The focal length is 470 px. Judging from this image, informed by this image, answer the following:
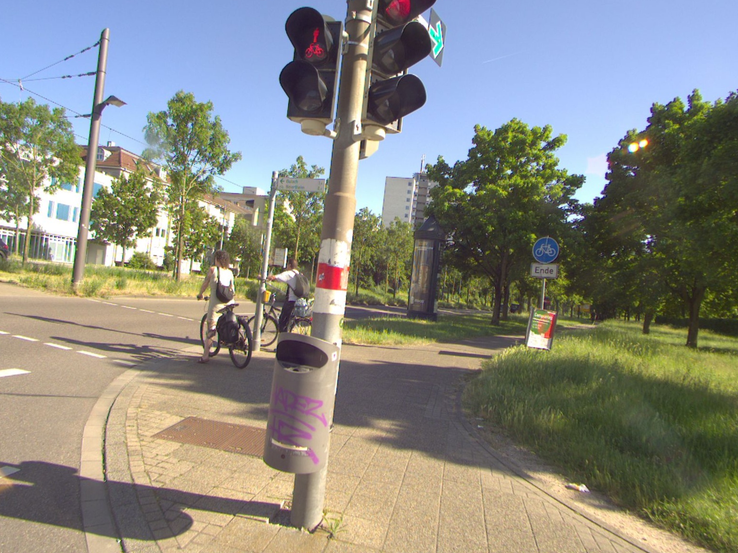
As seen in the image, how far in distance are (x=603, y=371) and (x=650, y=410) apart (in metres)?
1.76

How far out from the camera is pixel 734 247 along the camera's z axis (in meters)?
15.1

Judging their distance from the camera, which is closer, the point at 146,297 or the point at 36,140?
the point at 146,297

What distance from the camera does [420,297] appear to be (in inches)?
909

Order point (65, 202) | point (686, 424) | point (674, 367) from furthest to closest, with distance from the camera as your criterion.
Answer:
1. point (65, 202)
2. point (674, 367)
3. point (686, 424)

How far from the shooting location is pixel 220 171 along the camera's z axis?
2225cm

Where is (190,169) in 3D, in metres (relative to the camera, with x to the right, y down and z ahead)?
(-7.77, -4.47, 20.45)

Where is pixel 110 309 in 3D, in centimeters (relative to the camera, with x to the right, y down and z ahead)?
(-719, 90, 1298)

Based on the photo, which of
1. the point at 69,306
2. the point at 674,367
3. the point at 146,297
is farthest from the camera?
the point at 146,297

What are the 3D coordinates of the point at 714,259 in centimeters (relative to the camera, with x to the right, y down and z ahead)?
(1187, -55, 1654)

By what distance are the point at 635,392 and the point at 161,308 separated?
43.7ft

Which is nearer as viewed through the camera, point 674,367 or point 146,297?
point 674,367

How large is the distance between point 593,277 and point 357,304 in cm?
1645

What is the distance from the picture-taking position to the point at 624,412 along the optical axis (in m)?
6.15

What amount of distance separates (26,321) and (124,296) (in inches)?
295

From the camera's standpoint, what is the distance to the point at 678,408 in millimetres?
6541

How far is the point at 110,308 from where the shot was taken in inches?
522

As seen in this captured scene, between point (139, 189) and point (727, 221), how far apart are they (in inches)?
1918

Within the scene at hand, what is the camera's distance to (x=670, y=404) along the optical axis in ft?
21.6

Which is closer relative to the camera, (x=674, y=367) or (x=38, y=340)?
(x=38, y=340)

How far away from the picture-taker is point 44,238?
166 feet

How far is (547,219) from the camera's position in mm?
25361

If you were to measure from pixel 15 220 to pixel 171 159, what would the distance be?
91.7ft
